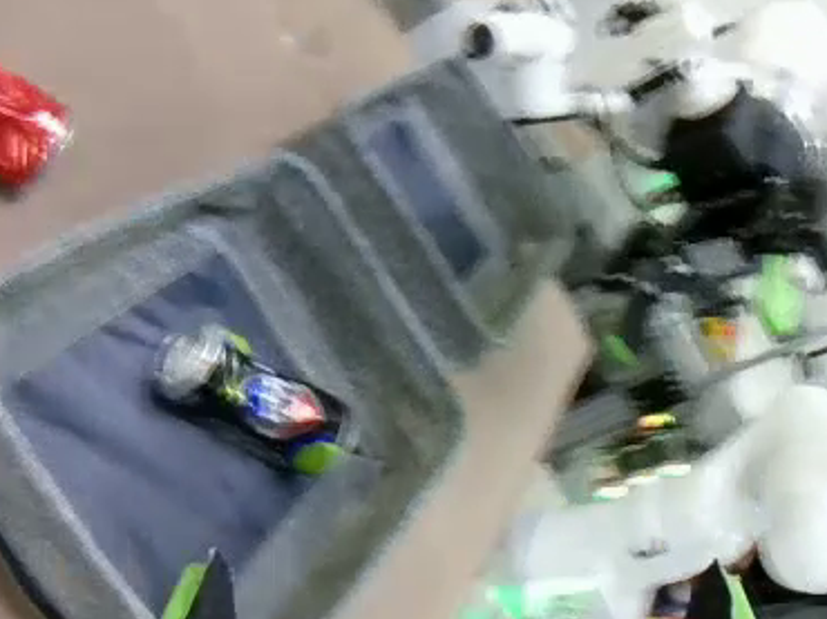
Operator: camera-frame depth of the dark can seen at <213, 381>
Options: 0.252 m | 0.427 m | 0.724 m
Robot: 0.427 m
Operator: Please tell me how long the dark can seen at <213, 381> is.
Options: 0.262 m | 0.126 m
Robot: 0.126 m
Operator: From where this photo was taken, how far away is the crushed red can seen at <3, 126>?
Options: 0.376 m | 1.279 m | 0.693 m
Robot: 0.376 m
